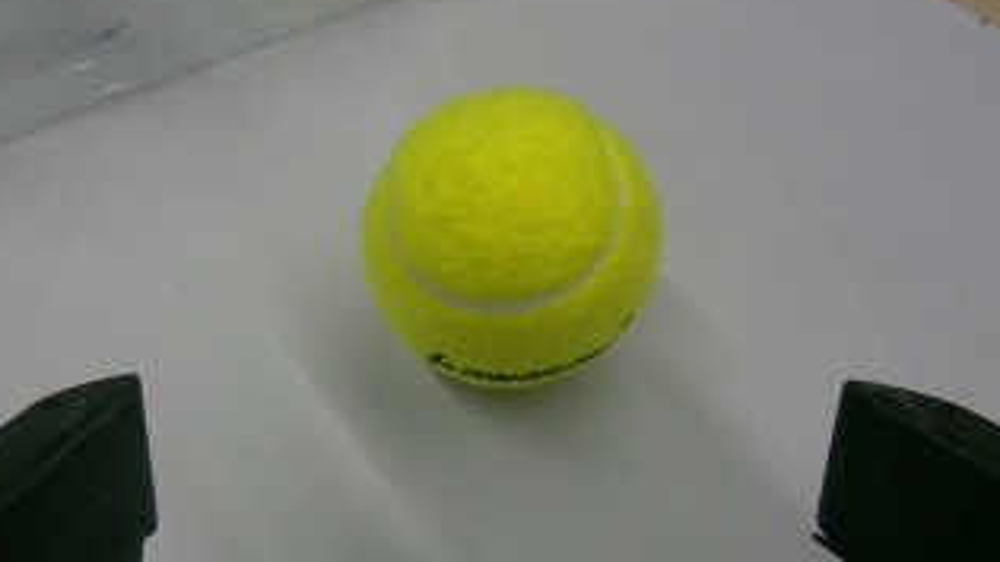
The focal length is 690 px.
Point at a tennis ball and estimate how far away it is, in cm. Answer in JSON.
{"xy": [509, 223], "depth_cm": 12.7}
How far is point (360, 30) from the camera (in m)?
0.25
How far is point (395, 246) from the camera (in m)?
0.14
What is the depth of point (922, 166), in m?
0.22
